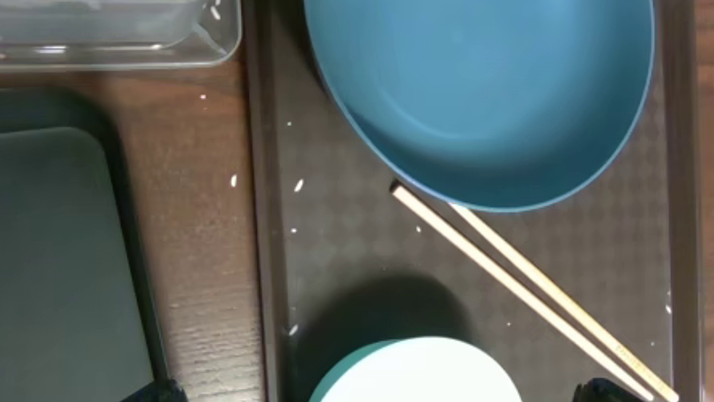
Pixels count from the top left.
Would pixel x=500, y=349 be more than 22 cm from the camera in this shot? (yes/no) yes
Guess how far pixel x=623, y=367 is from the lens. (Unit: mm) 345 mm
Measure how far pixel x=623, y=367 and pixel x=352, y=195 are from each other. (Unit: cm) 23 cm
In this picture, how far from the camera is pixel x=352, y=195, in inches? 11 in
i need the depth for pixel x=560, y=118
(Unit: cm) 31 cm
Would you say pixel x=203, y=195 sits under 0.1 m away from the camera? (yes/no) no
